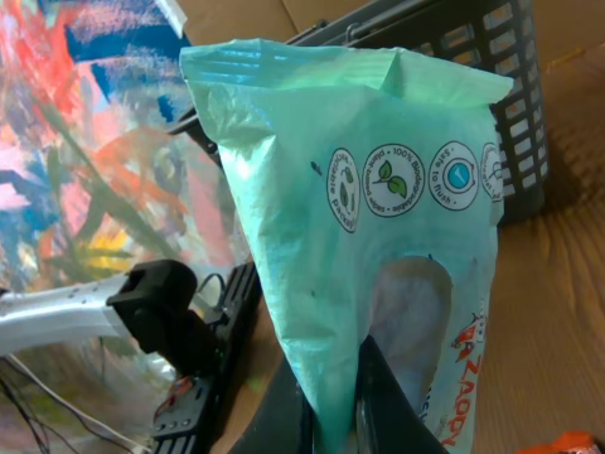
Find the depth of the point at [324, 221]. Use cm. Estimated at 7.4 cm.
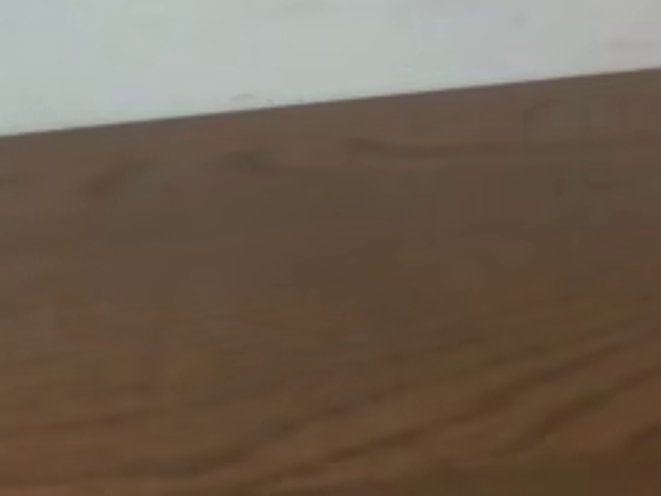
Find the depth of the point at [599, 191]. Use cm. Estimated at 51.7 cm.
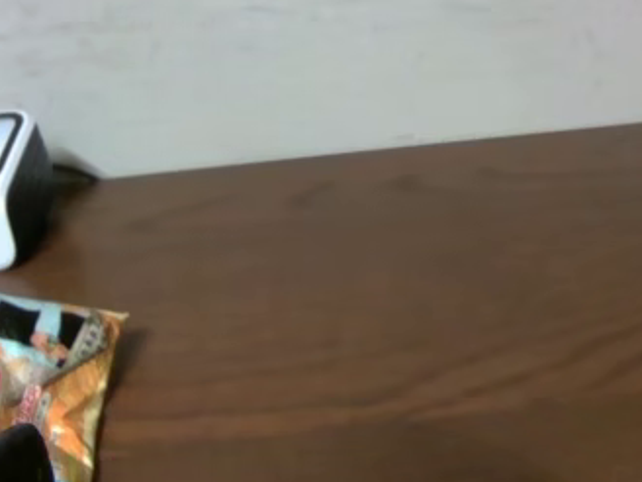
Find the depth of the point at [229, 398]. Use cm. Estimated at 34.2 cm.
